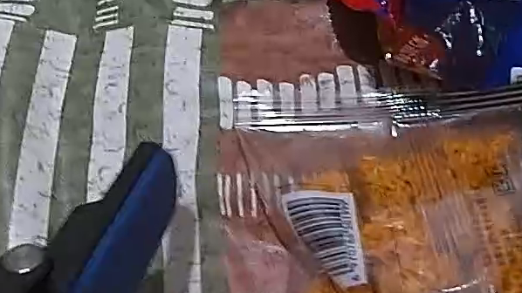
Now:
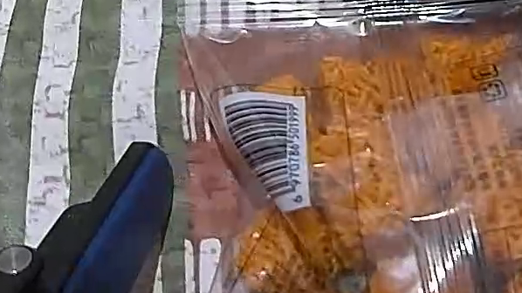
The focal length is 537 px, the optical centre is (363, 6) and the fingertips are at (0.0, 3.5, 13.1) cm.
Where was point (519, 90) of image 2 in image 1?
out of view
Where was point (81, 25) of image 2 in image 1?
[128, 115]
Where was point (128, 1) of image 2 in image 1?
[169, 95]
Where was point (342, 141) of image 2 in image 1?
[384, 228]
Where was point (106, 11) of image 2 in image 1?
[149, 104]
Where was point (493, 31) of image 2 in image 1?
[499, 131]
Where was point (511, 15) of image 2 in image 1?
[512, 115]
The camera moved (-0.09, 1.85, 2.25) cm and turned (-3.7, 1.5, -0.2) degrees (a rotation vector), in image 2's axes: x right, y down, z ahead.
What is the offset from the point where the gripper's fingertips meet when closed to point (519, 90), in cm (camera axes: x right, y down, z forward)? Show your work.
In image 1: out of view, so can't triangulate
Depth ~ 12.4 cm
Right of the camera ~ 3.8 cm
Down from the camera ~ 2.0 cm
From the fingertips = (right, down, depth) - fingertips = (3.8, 2.0, 12.4) - (0.0, 3.5, 13.1) = (3.8, -1.5, -0.7) cm
Between the fingers? maybe
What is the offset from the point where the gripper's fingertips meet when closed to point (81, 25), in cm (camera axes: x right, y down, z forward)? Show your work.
In image 1: (128, 115)
Lens distortion: too large to triangulate
Depth ~ 13.0 cm
Right of the camera ~ -7.6 cm
Down from the camera ~ 0.5 cm
From the fingertips = (right, down, depth) - fingertips = (-7.6, 0.5, 13.0) - (0.0, 3.5, 13.1) = (-7.6, -3.0, -0.1) cm
Between the fingers? no
